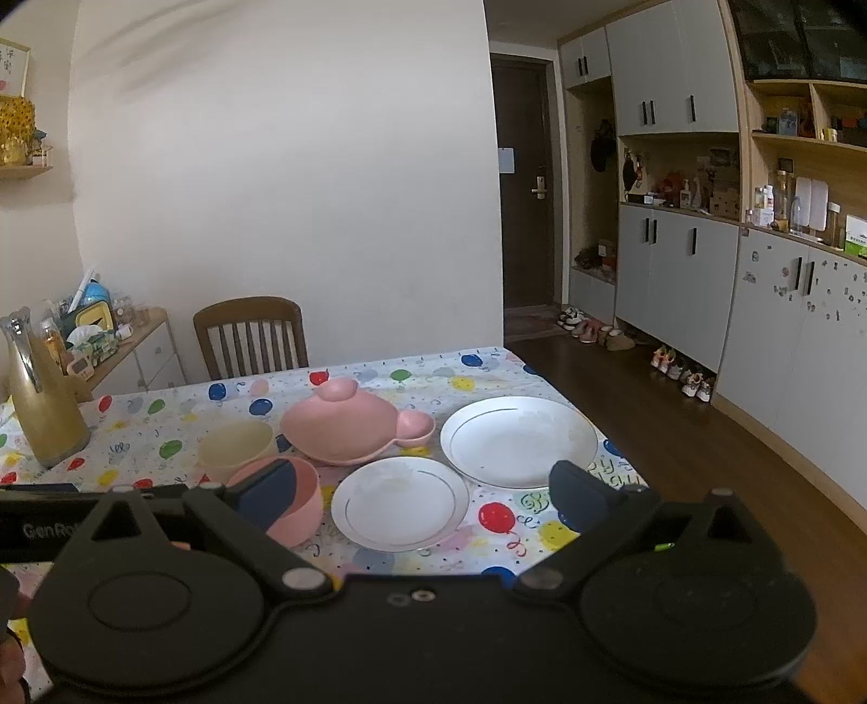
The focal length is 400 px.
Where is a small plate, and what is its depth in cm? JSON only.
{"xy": [401, 502], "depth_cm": 45.2}
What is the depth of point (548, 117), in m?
2.68
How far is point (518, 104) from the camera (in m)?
2.64
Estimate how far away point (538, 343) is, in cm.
271.6
